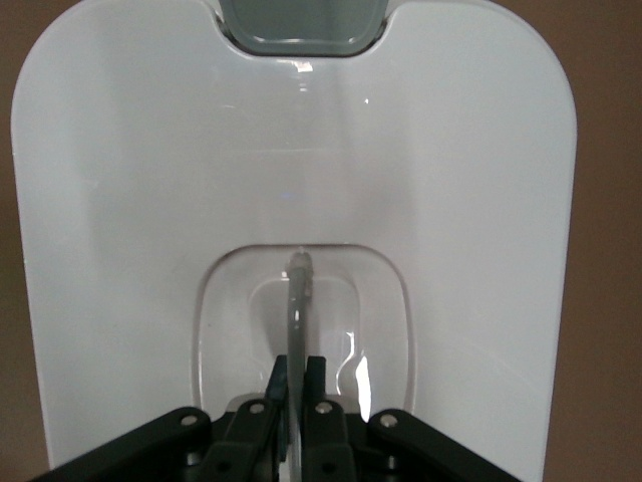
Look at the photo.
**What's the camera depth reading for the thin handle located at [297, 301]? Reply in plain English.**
Roughly 14.8 cm from the viewpoint.

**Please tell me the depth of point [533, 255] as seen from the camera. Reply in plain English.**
About 16.3 cm.

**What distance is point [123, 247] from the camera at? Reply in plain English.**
It's 15.9 cm away.

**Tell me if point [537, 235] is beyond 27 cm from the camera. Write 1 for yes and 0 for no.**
0

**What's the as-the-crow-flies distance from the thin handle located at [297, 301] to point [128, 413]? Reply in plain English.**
About 9.7 cm.

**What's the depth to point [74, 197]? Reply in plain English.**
About 15.5 cm.

